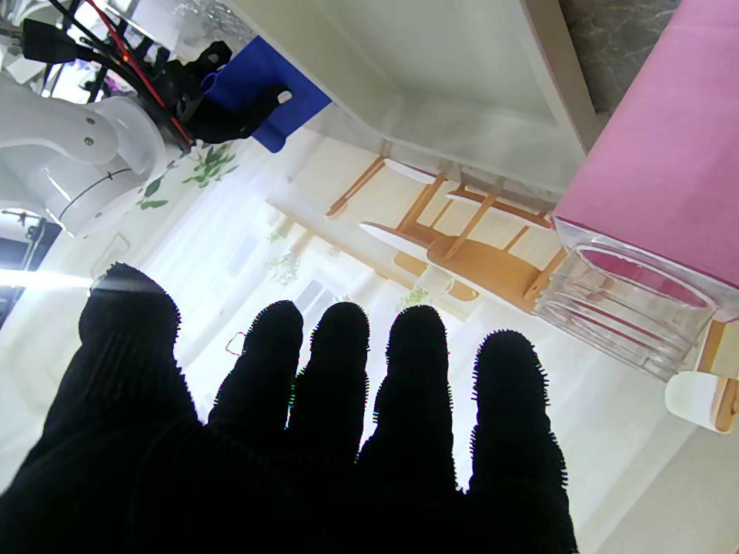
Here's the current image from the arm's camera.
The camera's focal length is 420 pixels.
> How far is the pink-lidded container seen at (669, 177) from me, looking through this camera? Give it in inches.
5.1 in.
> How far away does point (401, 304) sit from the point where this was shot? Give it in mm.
591 mm.
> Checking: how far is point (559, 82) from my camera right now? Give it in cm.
19.3 cm.
